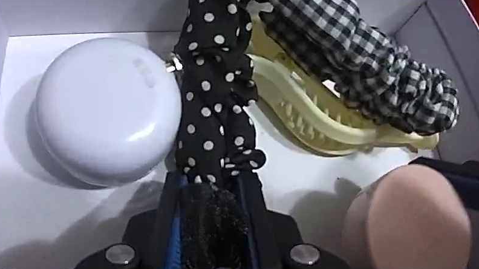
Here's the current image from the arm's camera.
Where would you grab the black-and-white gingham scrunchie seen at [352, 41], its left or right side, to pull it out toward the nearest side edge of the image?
right
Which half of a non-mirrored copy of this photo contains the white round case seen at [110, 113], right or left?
left
